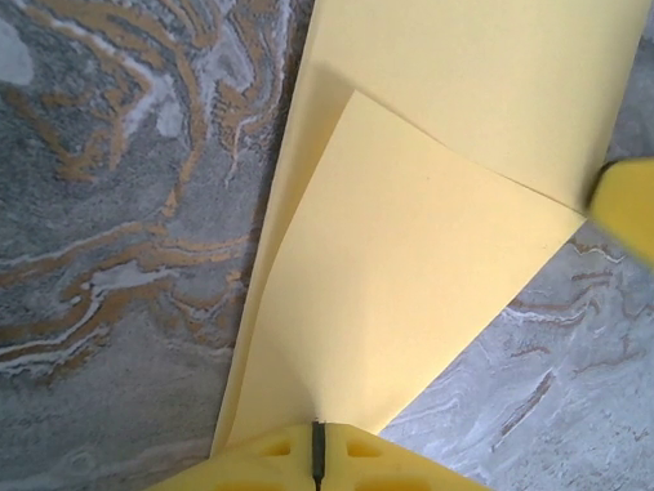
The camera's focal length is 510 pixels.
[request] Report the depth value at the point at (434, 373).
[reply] 10.9 centimetres.
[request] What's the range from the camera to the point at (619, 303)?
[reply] 15.8 centimetres.
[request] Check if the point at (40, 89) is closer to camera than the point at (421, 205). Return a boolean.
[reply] True
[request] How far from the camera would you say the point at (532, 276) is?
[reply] 12.5 centimetres.
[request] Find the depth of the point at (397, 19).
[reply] 8.5 centimetres.
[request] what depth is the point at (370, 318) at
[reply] 9.5 centimetres.
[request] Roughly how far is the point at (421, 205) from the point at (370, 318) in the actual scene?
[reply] 2.3 centimetres.
